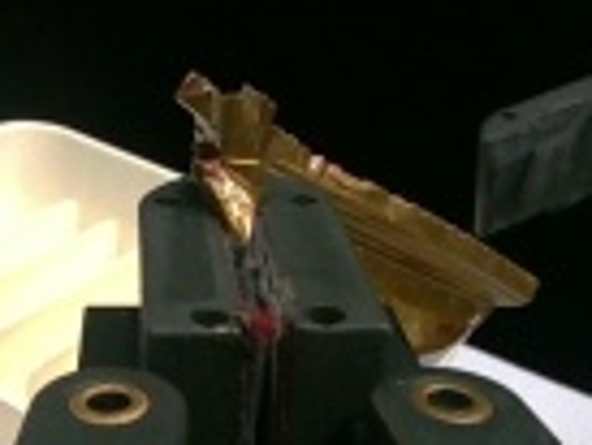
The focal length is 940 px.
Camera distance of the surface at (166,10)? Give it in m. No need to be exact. 1.06m
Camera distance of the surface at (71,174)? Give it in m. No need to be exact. 0.45m
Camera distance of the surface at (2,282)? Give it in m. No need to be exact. 0.37m
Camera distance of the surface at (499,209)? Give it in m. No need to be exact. 0.21m
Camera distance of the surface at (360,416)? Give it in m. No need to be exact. 0.07m
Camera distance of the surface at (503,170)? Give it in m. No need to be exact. 0.20m
